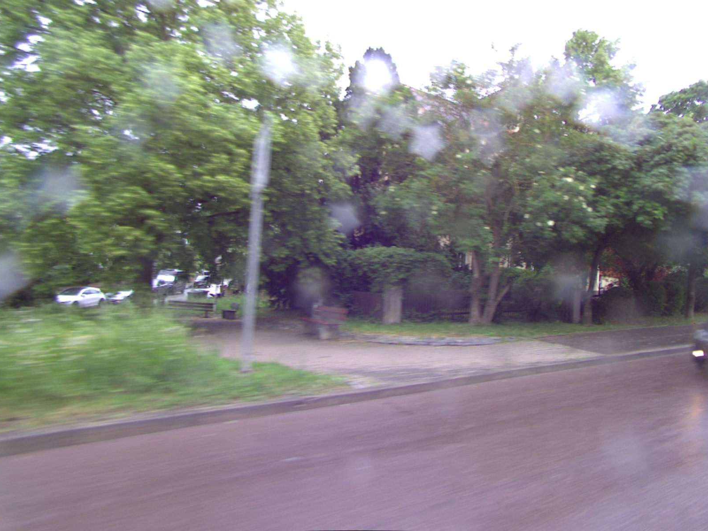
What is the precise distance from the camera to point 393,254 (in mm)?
13336

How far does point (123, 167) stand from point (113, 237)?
170 centimetres

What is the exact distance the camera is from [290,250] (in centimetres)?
1400

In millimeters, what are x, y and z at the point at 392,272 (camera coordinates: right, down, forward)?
(1172, 205, 13162)

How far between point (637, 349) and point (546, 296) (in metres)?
5.97

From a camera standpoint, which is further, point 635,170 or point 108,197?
point 635,170

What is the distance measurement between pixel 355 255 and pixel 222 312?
29.5 feet

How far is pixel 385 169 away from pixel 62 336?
26.7 feet

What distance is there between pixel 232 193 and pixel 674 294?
17.9m

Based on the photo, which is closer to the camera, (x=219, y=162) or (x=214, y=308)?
(x=219, y=162)

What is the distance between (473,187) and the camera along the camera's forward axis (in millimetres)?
9338

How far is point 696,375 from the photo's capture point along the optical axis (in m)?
6.66

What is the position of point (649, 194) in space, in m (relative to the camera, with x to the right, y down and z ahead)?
(6.81, -1.58, 9.96)

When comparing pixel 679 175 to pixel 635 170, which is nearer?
pixel 679 175

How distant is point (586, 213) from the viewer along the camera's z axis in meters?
10.1

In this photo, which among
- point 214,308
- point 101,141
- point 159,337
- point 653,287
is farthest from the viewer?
point 214,308

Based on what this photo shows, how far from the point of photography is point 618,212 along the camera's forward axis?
1037cm

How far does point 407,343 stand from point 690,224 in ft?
27.6

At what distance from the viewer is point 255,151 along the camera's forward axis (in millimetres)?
5959

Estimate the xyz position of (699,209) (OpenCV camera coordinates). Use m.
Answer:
(7.92, -1.22, 9.88)

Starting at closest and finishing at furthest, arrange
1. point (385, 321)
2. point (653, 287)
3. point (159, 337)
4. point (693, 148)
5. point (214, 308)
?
1. point (159, 337)
2. point (693, 148)
3. point (385, 321)
4. point (653, 287)
5. point (214, 308)

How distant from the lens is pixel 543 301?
1429 cm

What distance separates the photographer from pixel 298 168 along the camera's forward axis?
591 inches
